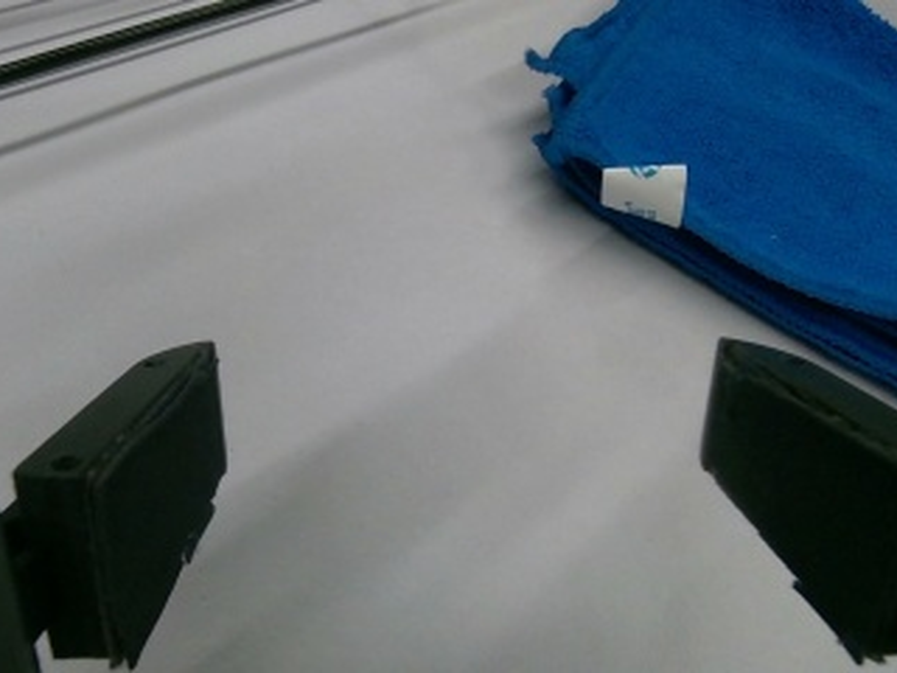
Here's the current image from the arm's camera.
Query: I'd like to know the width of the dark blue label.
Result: No dark blue label visible
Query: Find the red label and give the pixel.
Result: Not found
